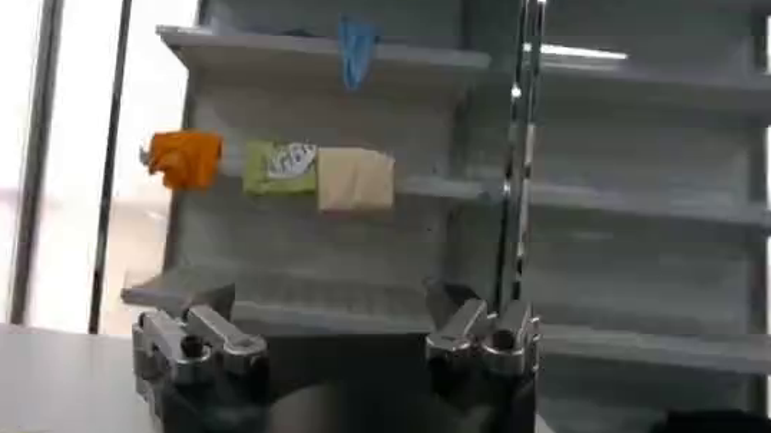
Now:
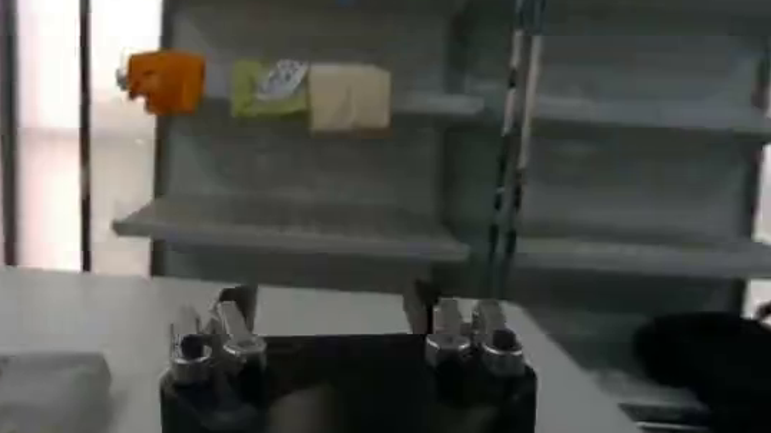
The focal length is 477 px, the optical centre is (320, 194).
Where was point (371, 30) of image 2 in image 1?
[376, 120]
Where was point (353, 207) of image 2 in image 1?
[356, 284]
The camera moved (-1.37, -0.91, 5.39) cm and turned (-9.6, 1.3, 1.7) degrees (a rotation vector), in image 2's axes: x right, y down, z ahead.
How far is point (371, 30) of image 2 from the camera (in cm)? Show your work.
Match in image 1: (376, 120)
Lens distortion: small
Corrected for the turn = (376, 120) rotated by (9.6, -1.3, -1.7) degrees = (364, 34)
Disparity in x = 364 − 371 = -7 px, too small to triangulate
Depth ≈ 107.5 cm
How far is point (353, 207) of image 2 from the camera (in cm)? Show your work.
Match in image 1: (356, 284)
Lens distortion: small
Corrected for the turn = (356, 284) rotated by (9.6, -1.3, -1.7) degrees = (346, 202)
Disparity in x = 346 − 353 = -7 px, too small to triangulate
Depth ≈ 115.8 cm
